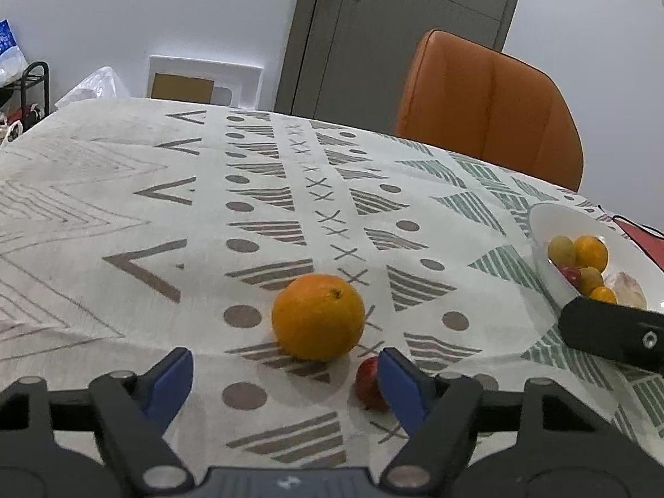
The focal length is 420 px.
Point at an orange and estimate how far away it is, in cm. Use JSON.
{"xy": [318, 318], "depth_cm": 17.0}
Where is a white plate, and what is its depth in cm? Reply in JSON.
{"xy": [548, 220], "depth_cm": 31.3}
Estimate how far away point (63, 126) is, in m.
0.343
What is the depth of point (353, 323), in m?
0.176
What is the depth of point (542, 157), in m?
0.734
